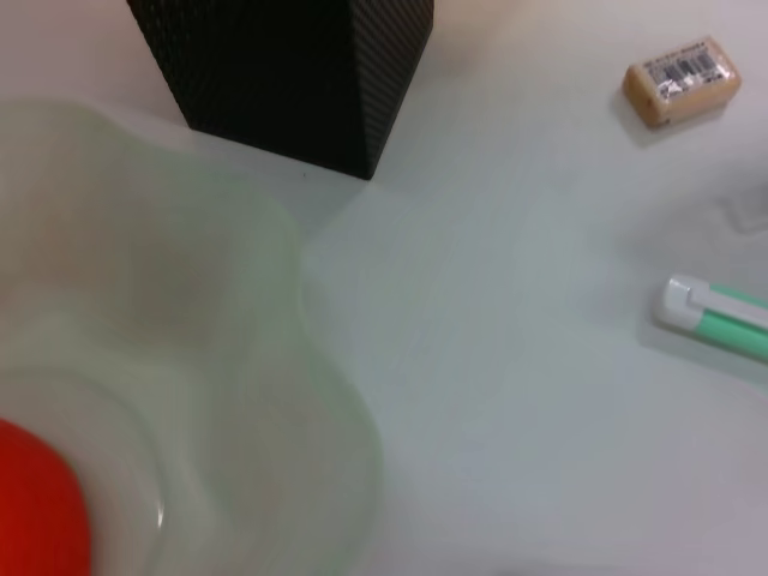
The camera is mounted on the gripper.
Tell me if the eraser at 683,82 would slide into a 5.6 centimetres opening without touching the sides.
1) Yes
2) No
1
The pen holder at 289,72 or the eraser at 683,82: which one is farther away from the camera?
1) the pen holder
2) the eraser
2
